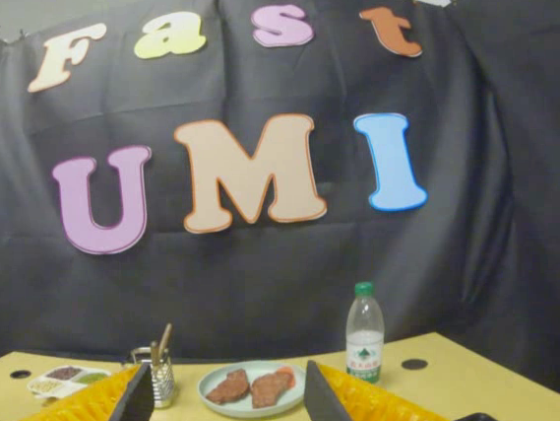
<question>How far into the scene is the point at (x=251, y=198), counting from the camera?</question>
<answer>82.9 cm</answer>
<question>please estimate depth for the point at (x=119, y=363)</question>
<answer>66.7 cm</answer>
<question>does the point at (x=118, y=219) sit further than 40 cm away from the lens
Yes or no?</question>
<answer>yes</answer>
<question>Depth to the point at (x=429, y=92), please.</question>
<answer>93.1 cm</answer>
